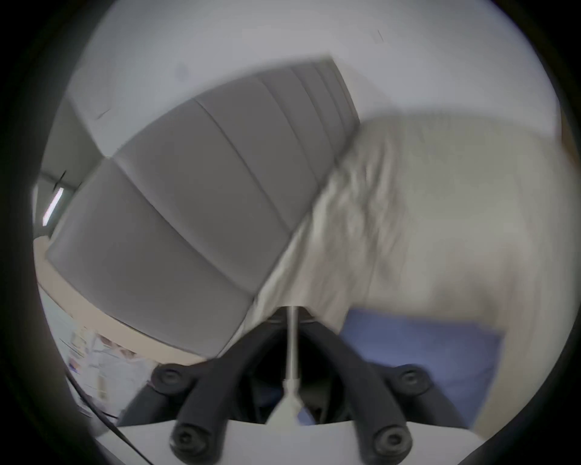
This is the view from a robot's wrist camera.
Input: Which is closest to the camera between the spot at x=301, y=218 and the spot at x=211, y=336?
[1] the spot at x=301, y=218 [2] the spot at x=211, y=336
Output: 2
Input: Of the spot at x=282, y=279 and the spot at x=396, y=276, which one is farther from the camera?
[1] the spot at x=282, y=279 [2] the spot at x=396, y=276
Output: 1
Input: Estimate how far the spot at x=368, y=277 lies from the spot at x=204, y=176 in the physical scene.
[1] 8.8in [2] 24.4in [3] 12.4in [4] 17.4in
Output: 3
Input: What distance is the spot at x=204, y=176 from the camera at?
[1] 4.7in [2] 9.4in
Output: 2
